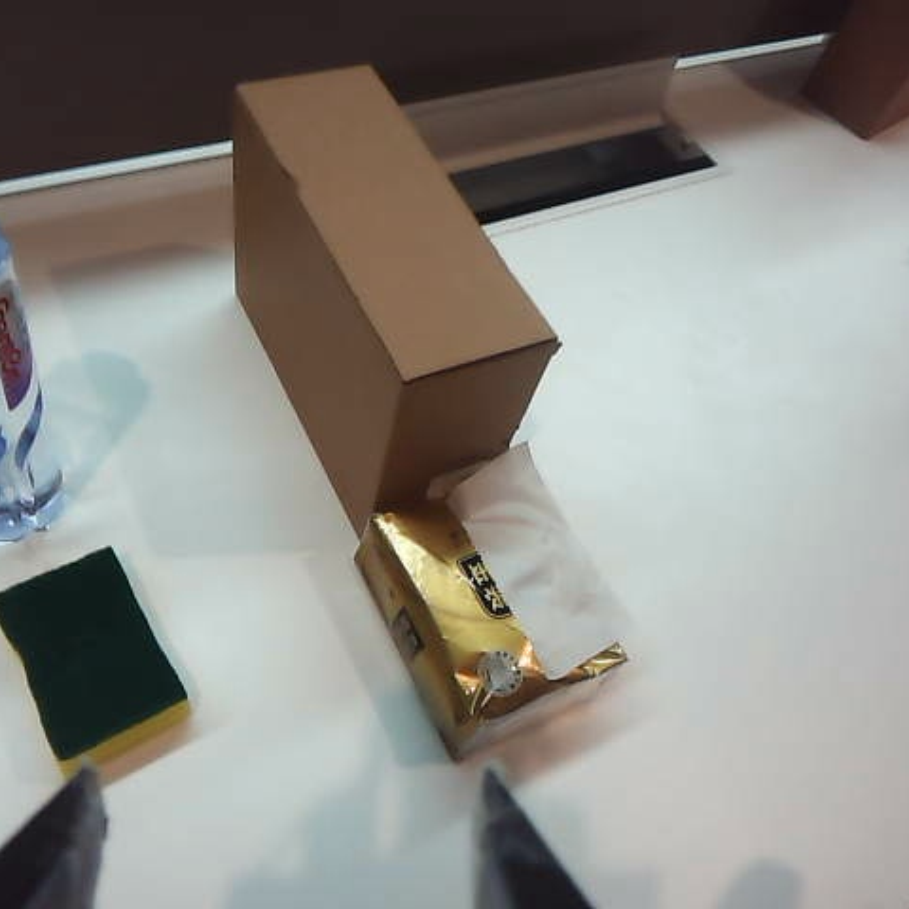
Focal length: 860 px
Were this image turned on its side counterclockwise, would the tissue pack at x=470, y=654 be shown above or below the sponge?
above
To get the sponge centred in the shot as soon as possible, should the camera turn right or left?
left
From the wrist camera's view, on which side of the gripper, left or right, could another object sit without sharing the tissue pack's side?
left
